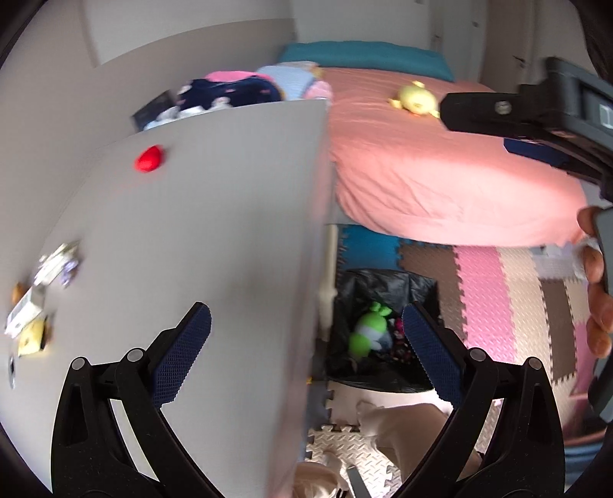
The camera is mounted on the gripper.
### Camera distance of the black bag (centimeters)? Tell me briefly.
74.5cm from the camera.

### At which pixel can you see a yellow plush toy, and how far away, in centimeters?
415,99, 81.8cm

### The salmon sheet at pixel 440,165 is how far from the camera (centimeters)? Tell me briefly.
69.3cm.

